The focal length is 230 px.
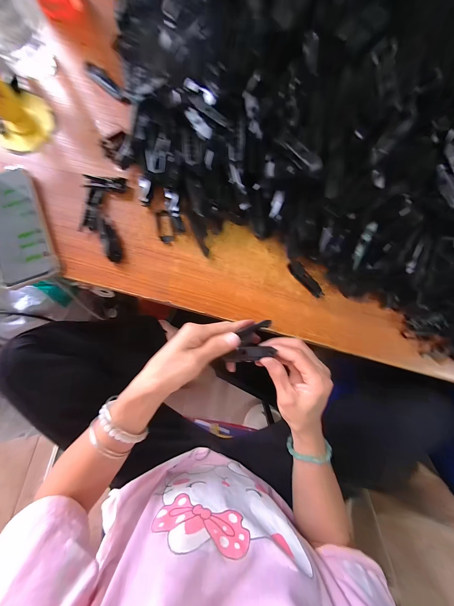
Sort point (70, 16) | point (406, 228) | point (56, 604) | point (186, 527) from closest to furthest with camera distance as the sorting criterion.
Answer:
point (56, 604), point (186, 527), point (406, 228), point (70, 16)

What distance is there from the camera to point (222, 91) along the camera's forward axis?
26.9cm

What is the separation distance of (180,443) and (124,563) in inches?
10.48

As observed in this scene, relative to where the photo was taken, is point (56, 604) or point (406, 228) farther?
point (406, 228)

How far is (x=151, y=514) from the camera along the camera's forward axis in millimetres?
258

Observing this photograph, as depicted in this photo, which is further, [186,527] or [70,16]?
[70,16]

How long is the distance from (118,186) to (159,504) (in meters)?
0.430

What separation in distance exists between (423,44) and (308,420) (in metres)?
0.414

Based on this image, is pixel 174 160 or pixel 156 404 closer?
pixel 156 404

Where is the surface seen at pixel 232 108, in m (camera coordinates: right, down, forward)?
(0.007, -0.237, 0.275)

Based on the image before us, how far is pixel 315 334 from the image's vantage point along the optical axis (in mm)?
328

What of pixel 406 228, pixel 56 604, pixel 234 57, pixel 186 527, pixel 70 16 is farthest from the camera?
pixel 70 16

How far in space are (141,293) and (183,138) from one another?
0.215 meters

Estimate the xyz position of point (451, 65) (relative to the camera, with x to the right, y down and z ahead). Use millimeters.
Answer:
(234, -247, 235)

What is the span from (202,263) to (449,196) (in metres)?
0.304

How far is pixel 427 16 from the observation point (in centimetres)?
22.8

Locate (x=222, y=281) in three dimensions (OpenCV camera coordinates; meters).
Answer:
(-0.006, -0.031, 0.329)

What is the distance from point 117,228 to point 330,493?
47.8 cm

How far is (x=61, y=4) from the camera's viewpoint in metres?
0.357

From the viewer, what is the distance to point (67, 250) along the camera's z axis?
1.092 feet

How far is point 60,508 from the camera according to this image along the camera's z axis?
0.228 m

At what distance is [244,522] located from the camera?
0.245m

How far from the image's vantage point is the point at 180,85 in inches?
11.47
